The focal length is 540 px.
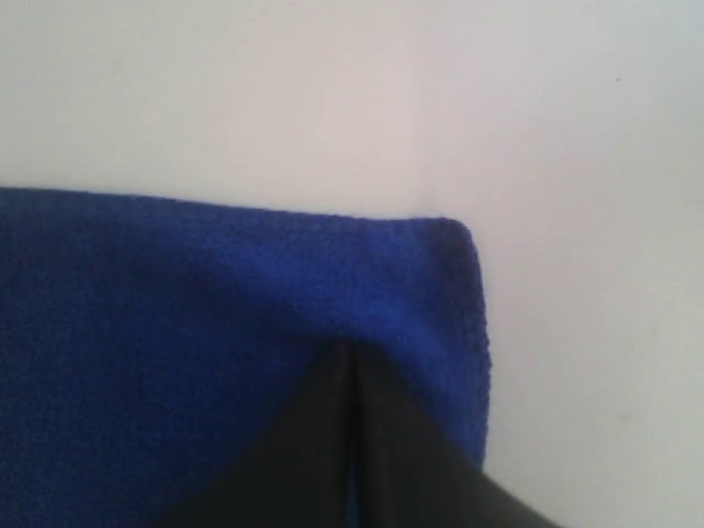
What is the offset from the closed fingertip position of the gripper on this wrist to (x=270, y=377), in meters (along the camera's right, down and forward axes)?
(-0.017, -0.002, -0.003)

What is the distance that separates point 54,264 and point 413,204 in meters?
0.082

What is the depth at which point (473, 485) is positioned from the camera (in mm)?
68

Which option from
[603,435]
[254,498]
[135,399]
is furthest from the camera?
[603,435]

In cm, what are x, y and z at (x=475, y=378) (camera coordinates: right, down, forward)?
(2.9, 3.2, 12.5)

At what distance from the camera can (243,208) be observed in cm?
12.3

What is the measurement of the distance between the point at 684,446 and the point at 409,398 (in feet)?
0.297

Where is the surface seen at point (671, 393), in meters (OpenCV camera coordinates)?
(0.081, 0.039, 0.139)

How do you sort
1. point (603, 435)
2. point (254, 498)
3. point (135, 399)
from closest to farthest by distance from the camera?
point (254, 498)
point (135, 399)
point (603, 435)

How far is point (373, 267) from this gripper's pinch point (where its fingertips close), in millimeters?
26

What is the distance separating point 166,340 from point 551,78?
0.117m

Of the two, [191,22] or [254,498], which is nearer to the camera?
[254,498]

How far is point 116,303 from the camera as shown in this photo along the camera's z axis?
4.60 inches

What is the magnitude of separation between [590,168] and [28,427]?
0.471 ft

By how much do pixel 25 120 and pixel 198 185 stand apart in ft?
0.129

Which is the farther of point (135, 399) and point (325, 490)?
point (135, 399)

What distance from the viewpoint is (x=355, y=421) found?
0.099 meters

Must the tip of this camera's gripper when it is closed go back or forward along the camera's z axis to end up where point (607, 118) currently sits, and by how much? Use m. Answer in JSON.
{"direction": "forward", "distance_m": 0.027}

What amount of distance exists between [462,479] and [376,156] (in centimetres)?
8.3

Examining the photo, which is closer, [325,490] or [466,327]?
[325,490]

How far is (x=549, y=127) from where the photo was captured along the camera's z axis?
0.472ft

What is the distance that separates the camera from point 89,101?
124mm

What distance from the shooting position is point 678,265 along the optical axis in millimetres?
145

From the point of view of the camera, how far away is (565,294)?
0.453 feet

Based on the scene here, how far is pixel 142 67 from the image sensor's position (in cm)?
12.7

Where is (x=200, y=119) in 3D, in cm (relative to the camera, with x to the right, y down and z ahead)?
(-3.5, -2.8, 12.8)

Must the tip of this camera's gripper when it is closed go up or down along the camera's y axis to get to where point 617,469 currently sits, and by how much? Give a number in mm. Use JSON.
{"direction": "down", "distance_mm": 24}
